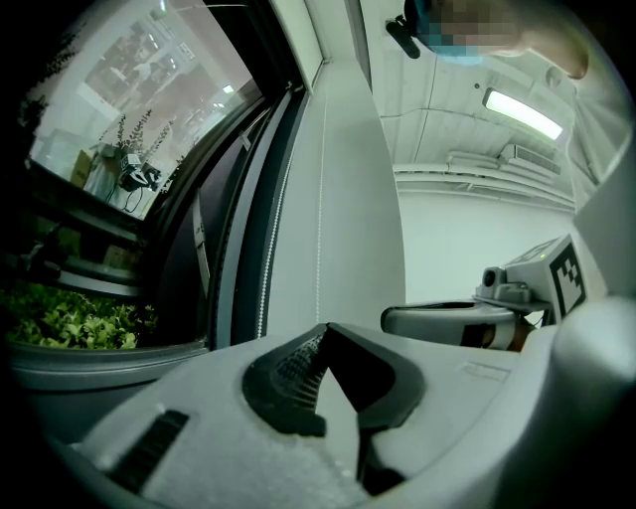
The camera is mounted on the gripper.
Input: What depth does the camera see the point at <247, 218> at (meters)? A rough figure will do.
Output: Roughly 0.27 meters.
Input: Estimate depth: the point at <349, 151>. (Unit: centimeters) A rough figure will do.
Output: That's 29 centimeters.
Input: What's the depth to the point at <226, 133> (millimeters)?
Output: About 325 millimeters from the camera.
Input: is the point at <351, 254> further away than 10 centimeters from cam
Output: yep
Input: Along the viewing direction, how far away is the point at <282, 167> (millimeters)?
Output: 290 millimeters from the camera.
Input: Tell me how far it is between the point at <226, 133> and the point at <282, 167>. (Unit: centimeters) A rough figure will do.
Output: It's about 26 centimeters.
